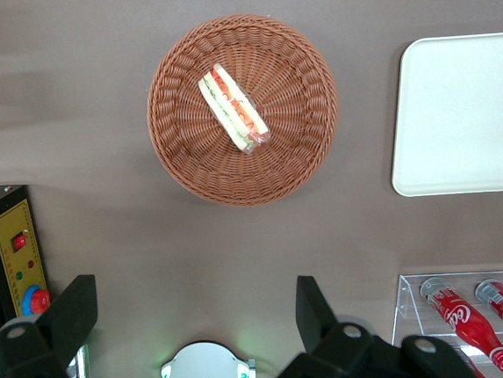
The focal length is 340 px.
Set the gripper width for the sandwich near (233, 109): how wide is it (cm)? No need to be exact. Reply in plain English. To grasp the sandwich near (233, 109), the gripper must open about 5 cm.
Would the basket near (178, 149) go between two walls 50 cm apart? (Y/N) Y
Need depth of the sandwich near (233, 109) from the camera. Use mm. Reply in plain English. In this image, the depth of the sandwich near (233, 109) is roughly 482 mm.
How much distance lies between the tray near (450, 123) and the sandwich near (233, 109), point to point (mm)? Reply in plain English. Measured in 3D, the distance from the tray near (450, 123) to the sandwich near (233, 109) is 384 mm.
